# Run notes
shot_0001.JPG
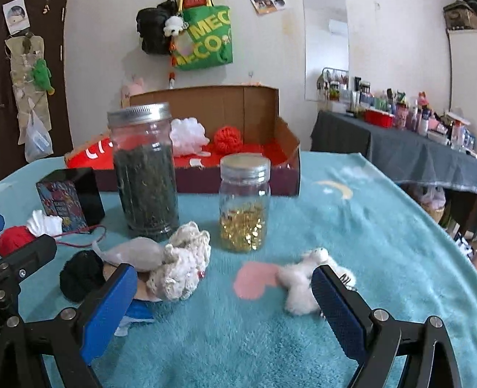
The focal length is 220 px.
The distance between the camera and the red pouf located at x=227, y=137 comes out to 45 centimetres.
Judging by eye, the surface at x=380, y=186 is 34 centimetres from the camera.
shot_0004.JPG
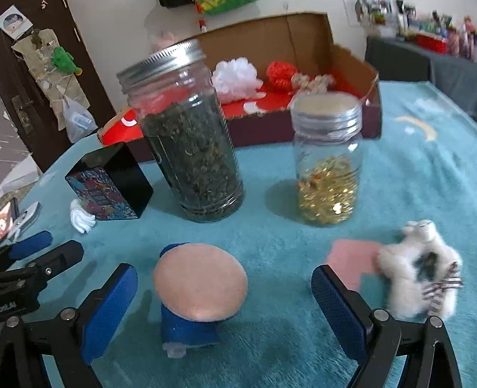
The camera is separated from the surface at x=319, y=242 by 14 centimetres.
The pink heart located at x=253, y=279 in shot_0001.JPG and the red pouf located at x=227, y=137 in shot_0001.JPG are 33 centimetres apart.
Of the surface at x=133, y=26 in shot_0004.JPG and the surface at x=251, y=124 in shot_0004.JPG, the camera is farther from the surface at x=133, y=26 in shot_0004.JPG.
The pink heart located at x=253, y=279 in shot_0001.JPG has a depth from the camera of 17 centimetres.
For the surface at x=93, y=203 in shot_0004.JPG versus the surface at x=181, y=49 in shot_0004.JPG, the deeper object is the surface at x=93, y=203 in shot_0004.JPG.
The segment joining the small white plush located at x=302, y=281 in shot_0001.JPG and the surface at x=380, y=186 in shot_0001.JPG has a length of 29 centimetres.
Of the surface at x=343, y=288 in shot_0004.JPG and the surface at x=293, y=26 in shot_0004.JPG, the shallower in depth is the surface at x=343, y=288 in shot_0004.JPG.
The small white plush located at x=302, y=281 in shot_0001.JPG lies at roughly 15 centimetres from the camera.
